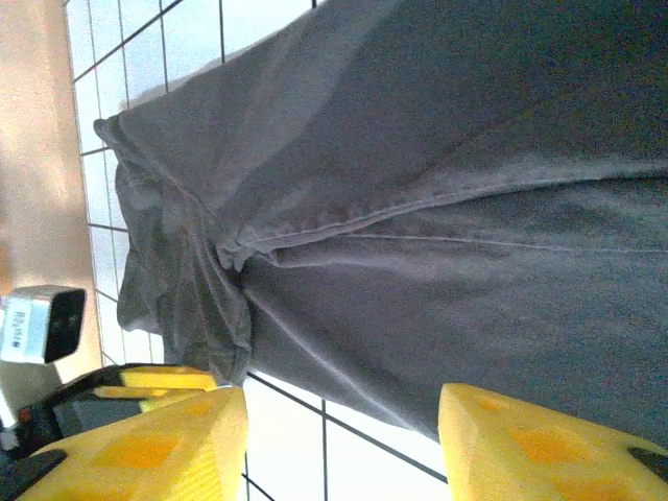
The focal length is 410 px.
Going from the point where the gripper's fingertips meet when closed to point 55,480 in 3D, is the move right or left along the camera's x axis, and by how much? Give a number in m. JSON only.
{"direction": "left", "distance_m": 0.041}

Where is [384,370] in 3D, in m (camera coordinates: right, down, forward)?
(0.026, 0.059, 0.211)

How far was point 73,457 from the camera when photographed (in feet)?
0.20

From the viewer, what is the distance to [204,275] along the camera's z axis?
0.33 meters

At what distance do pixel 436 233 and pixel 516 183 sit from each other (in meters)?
0.04

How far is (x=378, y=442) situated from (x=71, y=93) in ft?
2.09

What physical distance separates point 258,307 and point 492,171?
0.19 metres

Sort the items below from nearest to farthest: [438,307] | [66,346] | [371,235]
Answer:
[438,307] < [371,235] < [66,346]

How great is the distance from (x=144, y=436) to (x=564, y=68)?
165 millimetres

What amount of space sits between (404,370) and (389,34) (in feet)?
0.53

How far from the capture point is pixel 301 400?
0.28 m

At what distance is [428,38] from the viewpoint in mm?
178

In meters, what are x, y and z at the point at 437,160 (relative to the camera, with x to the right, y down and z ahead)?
(0.046, -0.041, 0.180)

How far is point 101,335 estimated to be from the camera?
2.088ft

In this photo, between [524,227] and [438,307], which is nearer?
[524,227]

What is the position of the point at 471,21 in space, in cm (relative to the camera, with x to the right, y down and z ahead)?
(5.5, -9.4, 16.4)

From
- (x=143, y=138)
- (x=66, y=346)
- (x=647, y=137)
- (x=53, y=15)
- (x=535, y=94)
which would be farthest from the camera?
(x=53, y=15)

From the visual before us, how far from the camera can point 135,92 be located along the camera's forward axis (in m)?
0.42

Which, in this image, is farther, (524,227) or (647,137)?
(524,227)

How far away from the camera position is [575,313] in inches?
5.81

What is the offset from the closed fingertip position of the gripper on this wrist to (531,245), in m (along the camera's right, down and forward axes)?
(0.071, -0.038, 0.059)

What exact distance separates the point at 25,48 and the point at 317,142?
0.58 metres

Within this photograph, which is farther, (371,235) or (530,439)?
(371,235)

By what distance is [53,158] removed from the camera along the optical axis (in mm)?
607

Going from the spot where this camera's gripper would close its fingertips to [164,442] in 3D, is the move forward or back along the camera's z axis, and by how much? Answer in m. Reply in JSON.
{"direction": "back", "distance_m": 0.024}

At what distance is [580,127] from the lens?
0.443 ft

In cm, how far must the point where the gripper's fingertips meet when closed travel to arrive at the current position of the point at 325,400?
18.2
